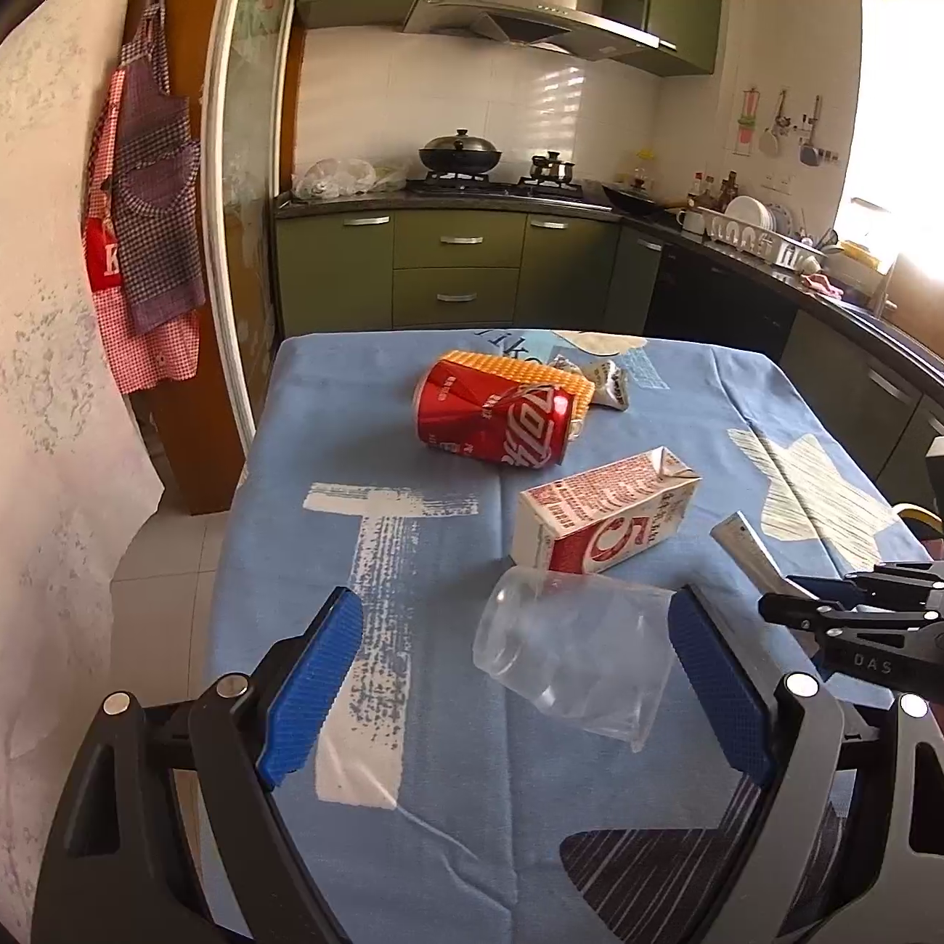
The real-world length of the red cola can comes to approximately 4 inches.
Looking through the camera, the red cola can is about 12 inches away.
